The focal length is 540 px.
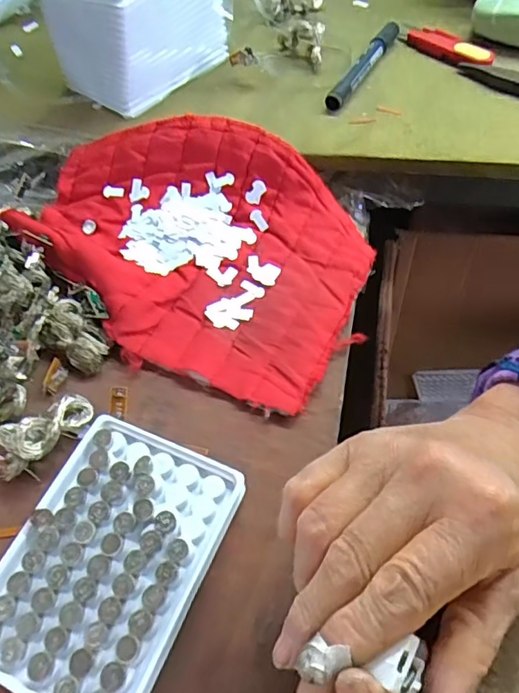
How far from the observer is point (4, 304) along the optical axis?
371 mm

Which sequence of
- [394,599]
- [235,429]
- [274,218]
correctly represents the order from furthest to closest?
[274,218] → [235,429] → [394,599]

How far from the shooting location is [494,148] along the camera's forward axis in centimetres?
39.6

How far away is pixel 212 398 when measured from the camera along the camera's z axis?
1.134 ft

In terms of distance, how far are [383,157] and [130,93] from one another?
0.222 meters

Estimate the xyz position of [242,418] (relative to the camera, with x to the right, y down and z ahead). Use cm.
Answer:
(-1.0, 4.4, 33.6)

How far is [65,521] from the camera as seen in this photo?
279 millimetres

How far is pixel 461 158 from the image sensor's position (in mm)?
399

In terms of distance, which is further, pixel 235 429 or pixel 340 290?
pixel 340 290

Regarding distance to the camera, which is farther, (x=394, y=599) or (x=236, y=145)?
(x=236, y=145)

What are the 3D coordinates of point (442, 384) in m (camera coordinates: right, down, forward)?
(0.318, 0.066, 0.958)

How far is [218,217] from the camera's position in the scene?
42.4 centimetres

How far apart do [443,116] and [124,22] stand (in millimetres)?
259

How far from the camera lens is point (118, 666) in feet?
0.792

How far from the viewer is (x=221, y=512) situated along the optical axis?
287mm

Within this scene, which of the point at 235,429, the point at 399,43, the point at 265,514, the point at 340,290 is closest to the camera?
the point at 265,514

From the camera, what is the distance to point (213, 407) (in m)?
0.344

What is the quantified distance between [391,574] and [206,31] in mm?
494

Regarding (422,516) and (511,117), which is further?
(511,117)

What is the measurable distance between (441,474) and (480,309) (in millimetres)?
645

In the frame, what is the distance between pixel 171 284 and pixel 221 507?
0.169 meters

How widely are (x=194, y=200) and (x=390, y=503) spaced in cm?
30.5

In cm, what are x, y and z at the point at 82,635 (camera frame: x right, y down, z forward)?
(-8.3, 13.6, 25.8)
